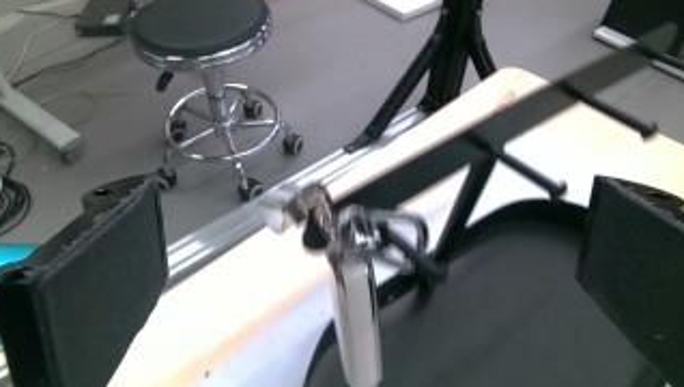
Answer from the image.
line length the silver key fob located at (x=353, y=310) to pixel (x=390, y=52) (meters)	1.67
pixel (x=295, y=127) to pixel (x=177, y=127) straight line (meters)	0.35
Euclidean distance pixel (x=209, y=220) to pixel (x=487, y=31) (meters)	1.35
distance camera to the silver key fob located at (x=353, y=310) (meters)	0.18
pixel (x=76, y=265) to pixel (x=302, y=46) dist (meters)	1.78
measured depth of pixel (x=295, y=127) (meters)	1.44
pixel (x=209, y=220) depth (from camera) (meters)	1.20
